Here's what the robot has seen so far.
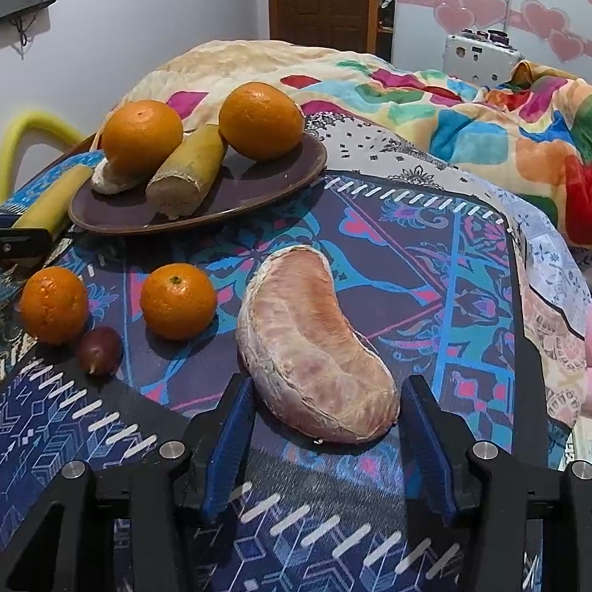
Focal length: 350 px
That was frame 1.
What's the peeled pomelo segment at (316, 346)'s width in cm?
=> 3.9
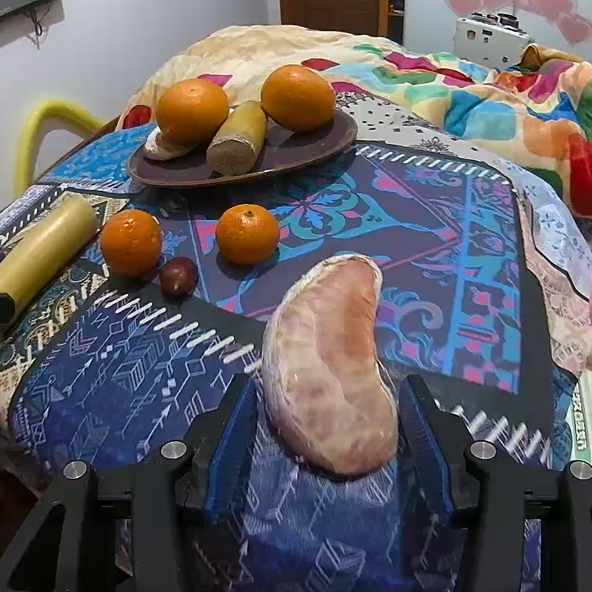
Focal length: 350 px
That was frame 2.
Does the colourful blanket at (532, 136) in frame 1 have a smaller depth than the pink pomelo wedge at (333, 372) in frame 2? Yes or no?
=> No.
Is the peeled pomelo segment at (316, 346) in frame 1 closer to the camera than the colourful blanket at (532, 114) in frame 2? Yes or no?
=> Yes.
